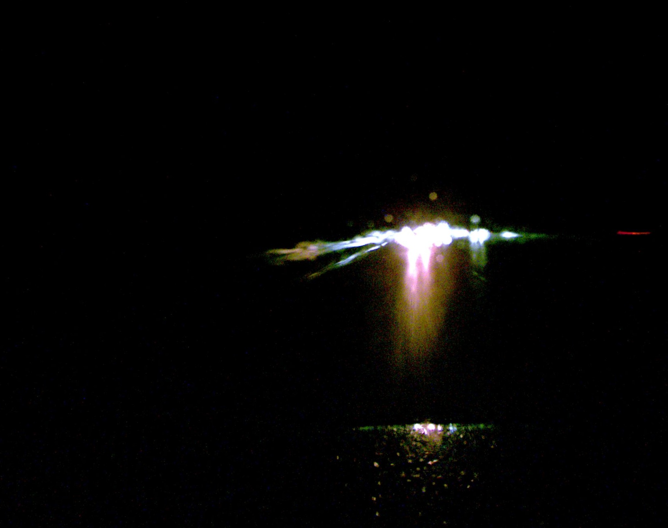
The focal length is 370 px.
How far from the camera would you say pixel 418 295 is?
9.57 m

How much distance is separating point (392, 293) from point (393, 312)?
87.1 inches

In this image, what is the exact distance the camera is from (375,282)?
12.3m

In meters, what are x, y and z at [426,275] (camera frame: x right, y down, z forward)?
(3.41, 0.44, 13.49)

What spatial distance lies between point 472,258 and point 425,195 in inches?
684

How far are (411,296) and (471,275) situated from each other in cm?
460

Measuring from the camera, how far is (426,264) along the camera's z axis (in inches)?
700

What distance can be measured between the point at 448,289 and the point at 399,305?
229cm

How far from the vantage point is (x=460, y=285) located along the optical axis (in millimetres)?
10597

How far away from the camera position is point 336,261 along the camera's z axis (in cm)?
2123

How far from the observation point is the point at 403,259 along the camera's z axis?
20.6 meters

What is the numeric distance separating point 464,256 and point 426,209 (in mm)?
19328

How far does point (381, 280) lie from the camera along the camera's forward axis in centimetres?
1269

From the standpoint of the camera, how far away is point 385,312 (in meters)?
7.78

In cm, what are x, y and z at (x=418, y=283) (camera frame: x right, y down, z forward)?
(265, 63, 1159)

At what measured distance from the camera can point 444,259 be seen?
65.1 feet

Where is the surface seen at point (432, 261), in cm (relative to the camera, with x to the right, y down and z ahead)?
(511, -10, 1890)

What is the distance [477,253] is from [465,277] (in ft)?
37.8
